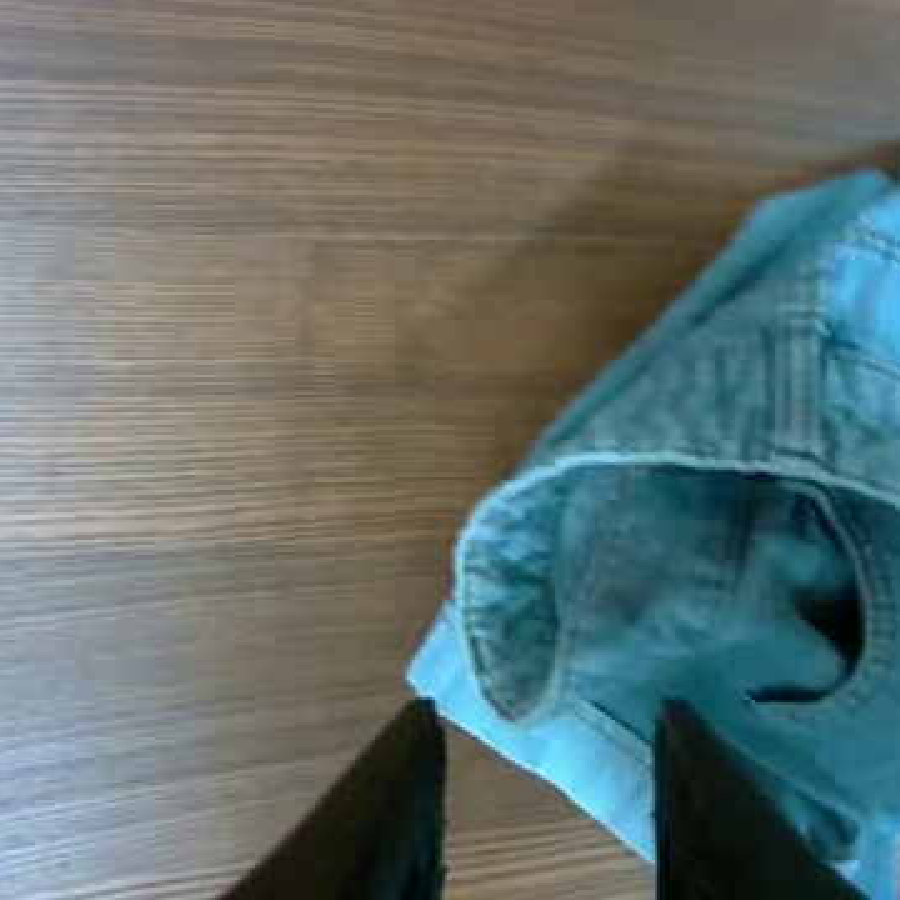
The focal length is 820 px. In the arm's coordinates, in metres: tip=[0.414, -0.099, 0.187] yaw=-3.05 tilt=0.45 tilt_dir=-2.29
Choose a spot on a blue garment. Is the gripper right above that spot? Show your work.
Blue garment: at (841, 471)
Going straight down, the gripper lands at: (367, 465)
Offset right in the image ≈ 0.118 m
Offset up in the image ≈ 0.009 m
Image right, in the arm's axes = (cos(yaw), sin(yaw)) = (cos(-3.05), sin(-3.05)) = (-0.996, -0.091)
Image up, in the arm's axes = (-sin(yaw), cos(yaw)) = (0.091, -0.996)
Move = offset right × image right + offset up × image up = 0.118 × (-0.996, -0.091) + 0.009 × (0.091, -0.996) = (-0.117, -0.020) m
Target = tip + move = (0.414, -0.099) + (-0.117, -0.020) = (0.297, -0.119) m
Length of the move = √((-0.117)² + (-0.020)²) = 0.119 m
Lined up (within 0.02 m)? 0.119 ≥ 0.02, so no
